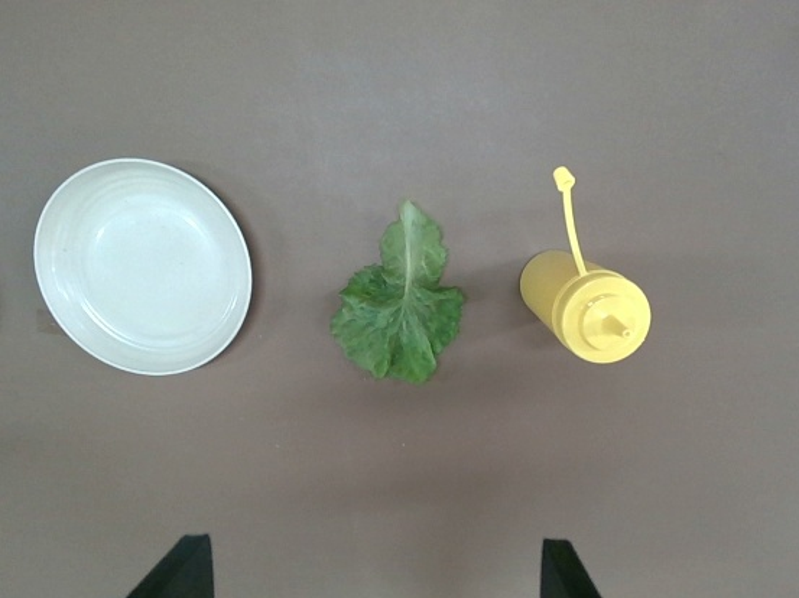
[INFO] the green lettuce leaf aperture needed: 11.0 cm
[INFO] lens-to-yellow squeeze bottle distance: 37.3 cm
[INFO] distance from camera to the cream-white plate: 52.8 cm
